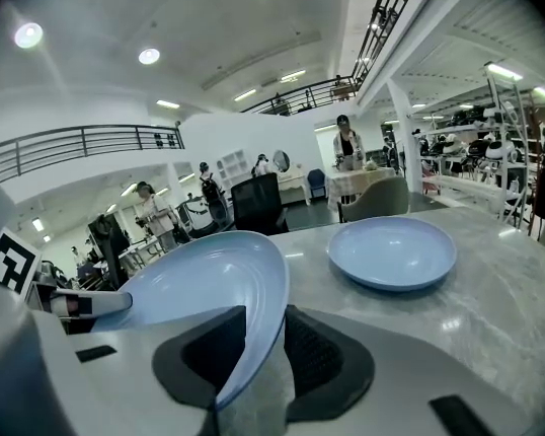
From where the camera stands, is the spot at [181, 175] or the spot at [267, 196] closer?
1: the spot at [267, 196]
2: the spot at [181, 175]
1: the spot at [267, 196]
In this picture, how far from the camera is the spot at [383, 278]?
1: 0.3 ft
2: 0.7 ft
2: 0.7 ft
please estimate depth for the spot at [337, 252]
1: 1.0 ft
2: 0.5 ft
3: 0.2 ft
1: 1.0 ft
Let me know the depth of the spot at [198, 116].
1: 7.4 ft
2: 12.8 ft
2: 12.8 ft
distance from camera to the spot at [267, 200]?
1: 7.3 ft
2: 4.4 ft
2: 4.4 ft
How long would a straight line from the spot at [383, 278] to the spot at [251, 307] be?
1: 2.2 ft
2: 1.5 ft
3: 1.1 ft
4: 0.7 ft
4: 0.7 ft
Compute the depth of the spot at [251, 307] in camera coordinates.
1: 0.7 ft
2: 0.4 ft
2: 0.4 ft
